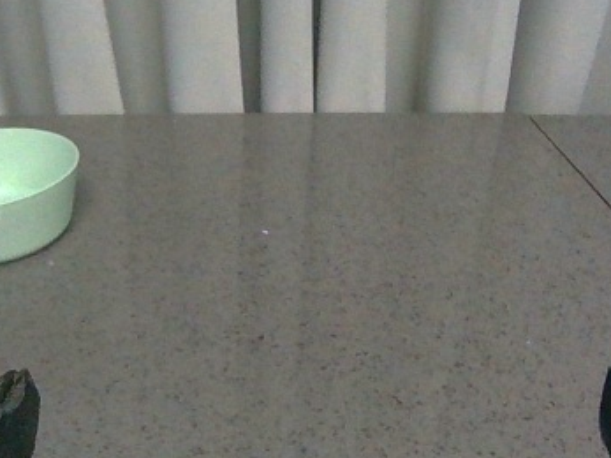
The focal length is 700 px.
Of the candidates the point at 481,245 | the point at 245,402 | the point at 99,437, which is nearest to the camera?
the point at 99,437

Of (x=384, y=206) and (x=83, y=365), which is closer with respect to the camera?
(x=83, y=365)

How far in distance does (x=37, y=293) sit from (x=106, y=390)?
9.4 centimetres

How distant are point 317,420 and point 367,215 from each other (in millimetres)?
191

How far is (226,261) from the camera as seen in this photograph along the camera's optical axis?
0.415m

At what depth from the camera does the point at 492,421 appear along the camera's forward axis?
311mm

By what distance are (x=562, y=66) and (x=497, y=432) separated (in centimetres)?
43.4

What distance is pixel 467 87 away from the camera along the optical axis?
0.643m

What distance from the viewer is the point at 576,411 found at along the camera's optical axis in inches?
12.57

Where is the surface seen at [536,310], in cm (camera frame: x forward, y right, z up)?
(38.5, 12.2, -4.4)

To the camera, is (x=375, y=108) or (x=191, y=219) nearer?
(x=191, y=219)

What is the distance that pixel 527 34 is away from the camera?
2.095 ft

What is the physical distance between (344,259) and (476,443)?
0.488 ft

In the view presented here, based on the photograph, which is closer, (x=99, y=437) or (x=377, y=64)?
(x=99, y=437)

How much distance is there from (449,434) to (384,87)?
0.407m

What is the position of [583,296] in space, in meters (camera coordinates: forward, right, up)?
(0.399, 0.152, -0.037)

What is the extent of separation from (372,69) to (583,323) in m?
0.327

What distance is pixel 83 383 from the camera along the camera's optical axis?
32.1 cm

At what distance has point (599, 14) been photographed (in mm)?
622

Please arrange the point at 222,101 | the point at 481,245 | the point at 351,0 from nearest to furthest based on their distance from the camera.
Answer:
the point at 481,245 < the point at 351,0 < the point at 222,101

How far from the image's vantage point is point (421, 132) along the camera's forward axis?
0.597 meters

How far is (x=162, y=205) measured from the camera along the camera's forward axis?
1.554ft

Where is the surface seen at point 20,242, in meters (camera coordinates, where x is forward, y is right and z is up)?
(0.396, -0.167, -0.008)
